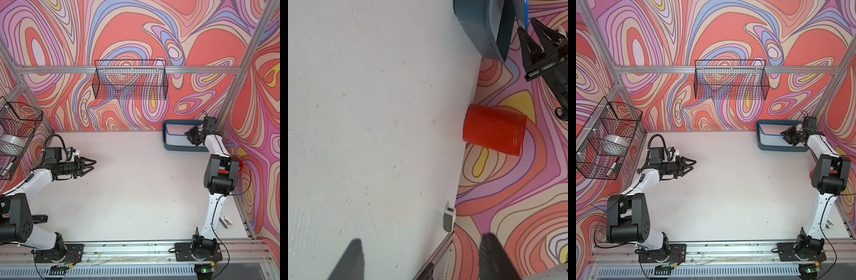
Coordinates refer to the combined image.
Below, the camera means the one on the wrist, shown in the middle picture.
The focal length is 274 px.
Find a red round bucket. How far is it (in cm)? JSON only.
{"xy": [494, 129], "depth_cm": 72.1}
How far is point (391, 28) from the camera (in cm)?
33.7
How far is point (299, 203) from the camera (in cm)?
24.8
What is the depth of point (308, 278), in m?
0.275
